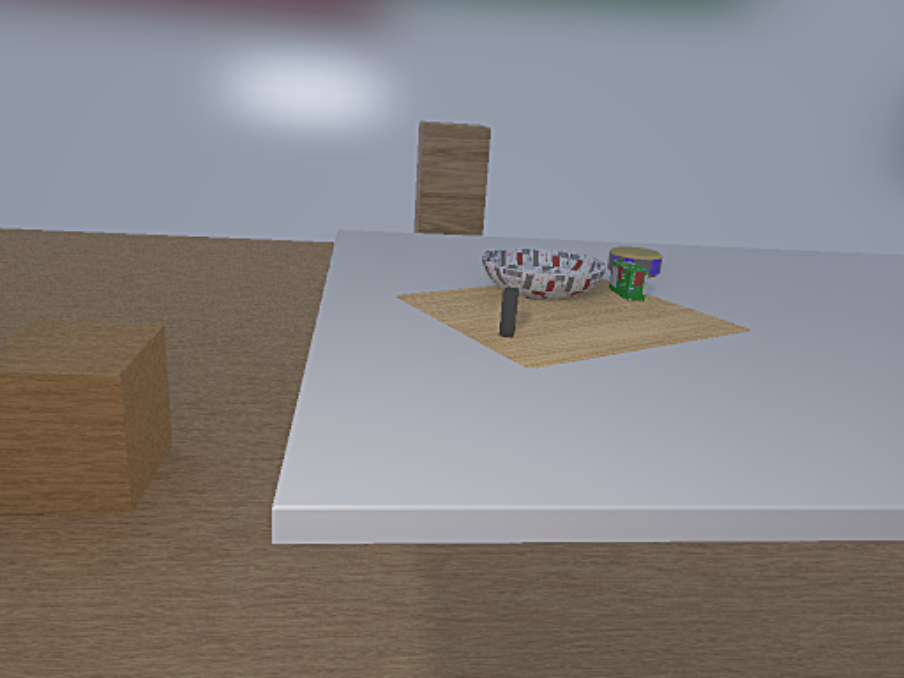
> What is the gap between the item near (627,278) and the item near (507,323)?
0.242 metres
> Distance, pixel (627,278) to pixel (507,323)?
0.274 metres
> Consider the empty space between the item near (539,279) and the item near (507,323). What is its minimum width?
0.112 metres
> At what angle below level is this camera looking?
18°
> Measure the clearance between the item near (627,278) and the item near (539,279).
0.027 metres
